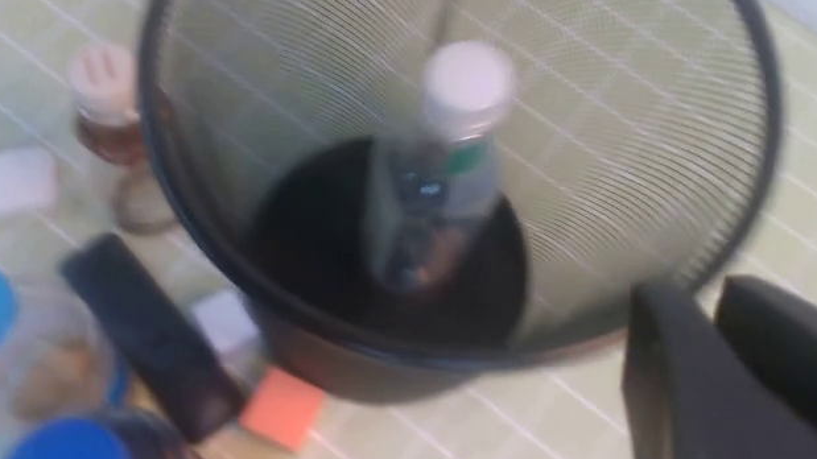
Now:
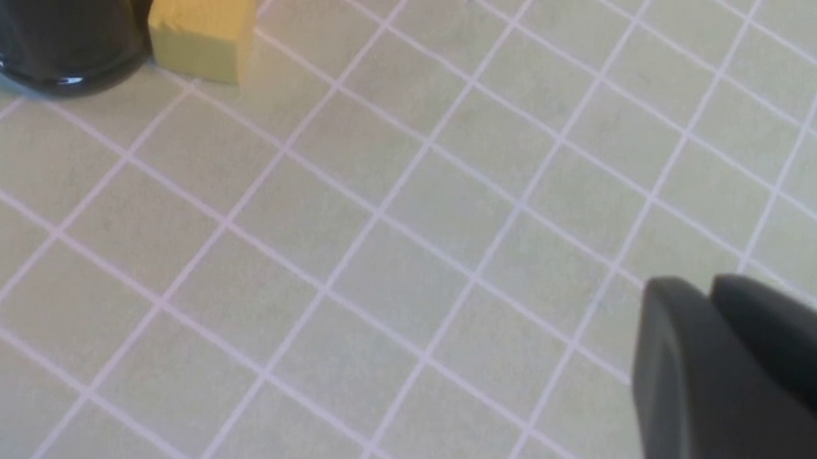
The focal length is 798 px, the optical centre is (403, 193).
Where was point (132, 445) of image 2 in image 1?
out of view
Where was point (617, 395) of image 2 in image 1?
out of view
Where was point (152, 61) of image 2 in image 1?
out of view
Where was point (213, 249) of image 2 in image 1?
out of view
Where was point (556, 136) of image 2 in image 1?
out of view
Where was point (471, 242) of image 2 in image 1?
out of view
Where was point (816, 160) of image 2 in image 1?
out of view
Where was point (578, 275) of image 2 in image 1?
out of view
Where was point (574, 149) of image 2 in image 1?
out of view
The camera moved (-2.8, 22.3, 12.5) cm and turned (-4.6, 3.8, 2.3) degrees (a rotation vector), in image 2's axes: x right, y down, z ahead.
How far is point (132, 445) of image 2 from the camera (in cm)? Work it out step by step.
Same point in image 1: out of view, so can't triangulate
Estimated depth ≈ 29.3 cm
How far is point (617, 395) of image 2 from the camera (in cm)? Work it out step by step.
Same point in image 1: out of view, so can't triangulate
Estimated depth ≈ 33.5 cm
